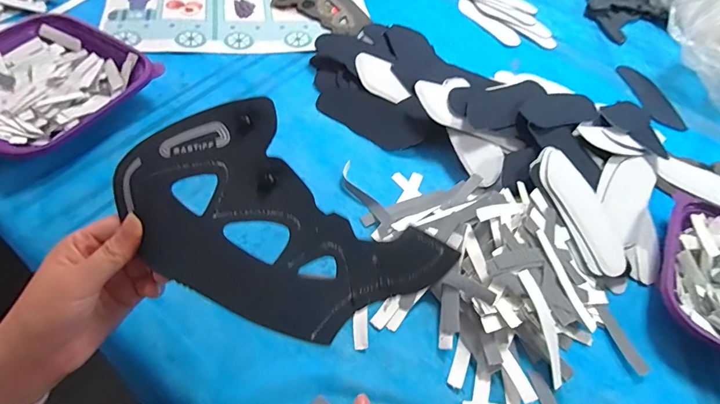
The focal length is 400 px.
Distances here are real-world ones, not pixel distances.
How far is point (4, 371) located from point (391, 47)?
0.511m

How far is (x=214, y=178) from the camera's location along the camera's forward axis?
10.00 inches

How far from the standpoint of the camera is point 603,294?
40.8 centimetres

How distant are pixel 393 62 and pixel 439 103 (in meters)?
0.102

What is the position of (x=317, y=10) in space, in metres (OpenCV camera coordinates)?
(-0.064, -0.293, 0.613)

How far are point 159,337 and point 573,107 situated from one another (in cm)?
53.0

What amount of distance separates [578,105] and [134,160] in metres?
0.513

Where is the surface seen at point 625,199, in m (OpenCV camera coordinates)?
(0.308, -0.002, 0.466)

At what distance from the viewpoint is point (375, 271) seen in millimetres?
245

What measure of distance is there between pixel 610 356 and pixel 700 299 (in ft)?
0.420

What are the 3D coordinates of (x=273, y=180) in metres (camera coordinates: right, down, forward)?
(-0.054, -0.014, 0.252)

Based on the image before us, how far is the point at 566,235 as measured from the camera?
0.418 metres

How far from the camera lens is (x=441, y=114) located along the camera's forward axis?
47.6cm

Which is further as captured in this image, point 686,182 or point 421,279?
point 686,182

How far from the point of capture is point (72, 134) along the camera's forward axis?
0.403 meters

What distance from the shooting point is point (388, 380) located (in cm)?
34.1

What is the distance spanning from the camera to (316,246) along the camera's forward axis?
247 mm

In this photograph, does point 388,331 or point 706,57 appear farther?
point 706,57

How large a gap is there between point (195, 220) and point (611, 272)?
401 mm

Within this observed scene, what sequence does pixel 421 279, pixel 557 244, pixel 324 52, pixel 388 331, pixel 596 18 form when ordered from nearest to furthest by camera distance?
pixel 421 279
pixel 388 331
pixel 557 244
pixel 324 52
pixel 596 18

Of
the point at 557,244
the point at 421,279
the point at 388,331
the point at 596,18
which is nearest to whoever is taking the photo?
the point at 421,279

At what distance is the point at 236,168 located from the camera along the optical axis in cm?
25.6
